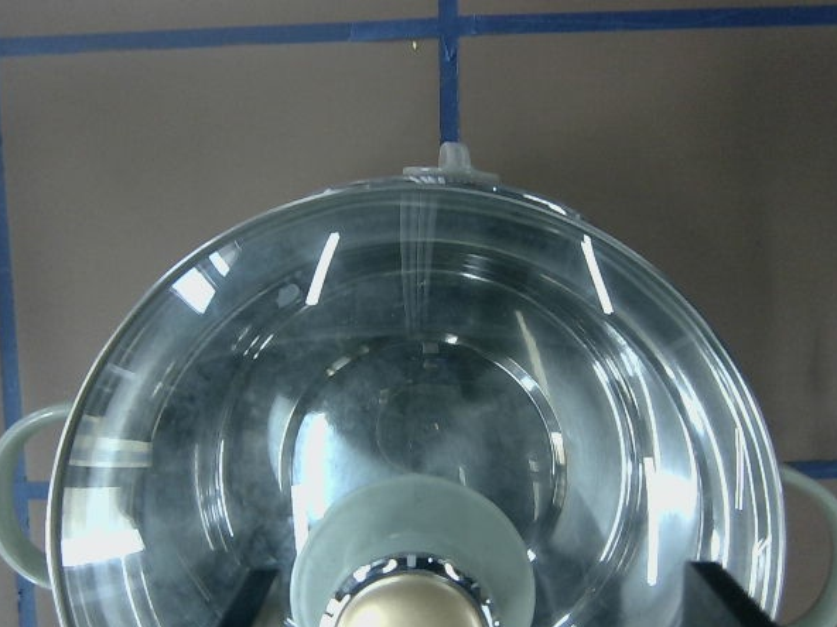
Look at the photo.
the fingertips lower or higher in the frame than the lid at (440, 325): lower
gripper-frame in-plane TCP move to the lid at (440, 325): 1 centimetre to the left; 5 centimetres up
